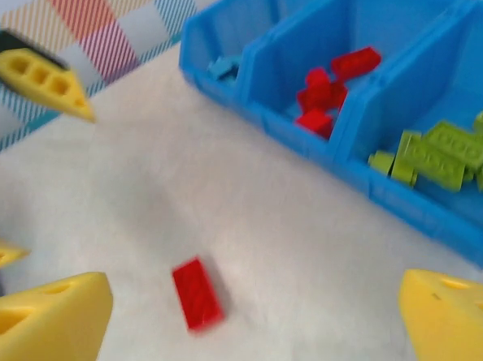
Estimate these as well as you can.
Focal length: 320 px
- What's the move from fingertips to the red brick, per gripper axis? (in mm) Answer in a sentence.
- Travel 51 millimeters to the left, 170 millimeters down and 151 millimeters forward.
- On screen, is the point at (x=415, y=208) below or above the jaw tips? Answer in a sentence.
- In the camera image, the point at (x=415, y=208) is above the jaw tips.
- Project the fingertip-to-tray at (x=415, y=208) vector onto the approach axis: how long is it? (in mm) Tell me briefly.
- 167 millimeters or so.
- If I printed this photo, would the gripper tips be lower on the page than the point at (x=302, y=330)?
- No.
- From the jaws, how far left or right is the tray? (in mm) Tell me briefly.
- Probably 143 millimeters to the right.
